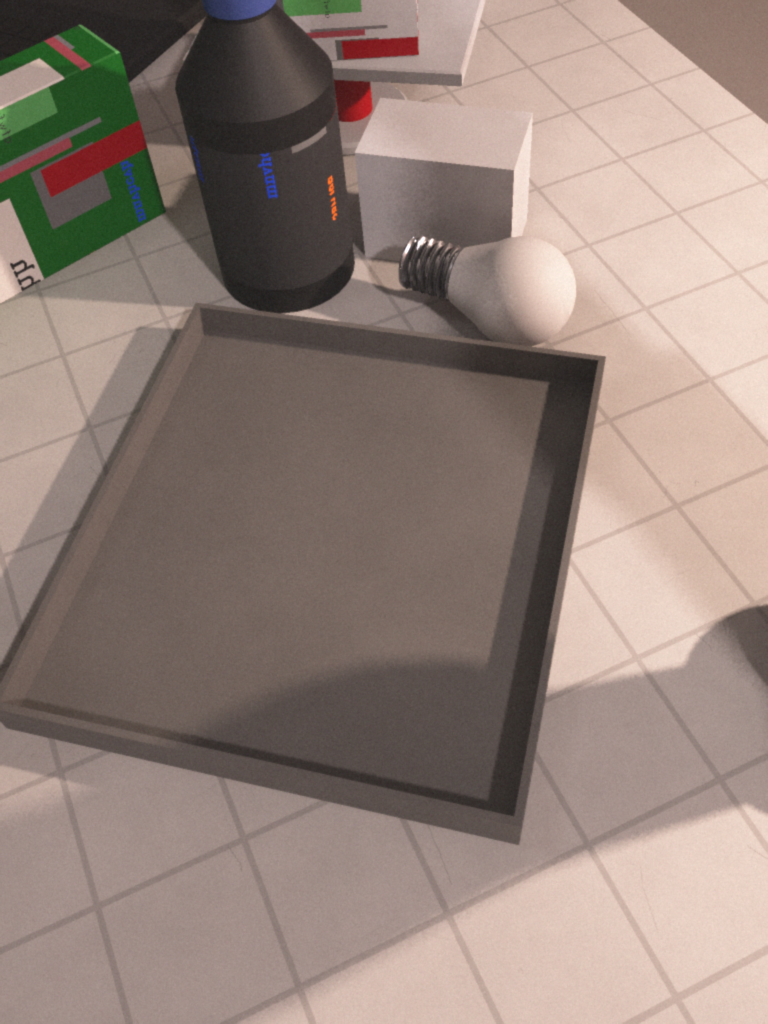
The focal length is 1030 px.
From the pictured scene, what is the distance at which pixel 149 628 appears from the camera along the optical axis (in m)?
0.40

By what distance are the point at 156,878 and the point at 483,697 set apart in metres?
0.13

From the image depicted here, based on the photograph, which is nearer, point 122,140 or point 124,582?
point 124,582

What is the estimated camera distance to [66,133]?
49.3cm

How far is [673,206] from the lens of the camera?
1.758ft

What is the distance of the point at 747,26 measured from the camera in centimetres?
203.6

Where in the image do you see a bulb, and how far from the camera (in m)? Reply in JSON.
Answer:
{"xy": [496, 284], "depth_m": 0.449}

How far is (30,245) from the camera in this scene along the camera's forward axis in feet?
1.70

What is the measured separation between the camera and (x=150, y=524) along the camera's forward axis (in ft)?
1.42

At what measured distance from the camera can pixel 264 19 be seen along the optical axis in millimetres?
414

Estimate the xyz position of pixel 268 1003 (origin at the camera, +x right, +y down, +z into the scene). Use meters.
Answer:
(-0.036, 0.154, 0.324)

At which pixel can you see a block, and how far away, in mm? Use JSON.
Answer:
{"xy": [442, 175], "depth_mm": 476}

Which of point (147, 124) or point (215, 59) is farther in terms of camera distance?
point (147, 124)

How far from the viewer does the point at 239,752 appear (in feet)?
1.22

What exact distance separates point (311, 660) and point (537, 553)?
0.10 metres

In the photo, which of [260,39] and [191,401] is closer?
[260,39]

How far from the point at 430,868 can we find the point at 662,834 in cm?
7.9

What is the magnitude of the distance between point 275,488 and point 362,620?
76 mm

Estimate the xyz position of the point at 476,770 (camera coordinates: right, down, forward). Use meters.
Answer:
(0.032, 0.090, 0.361)
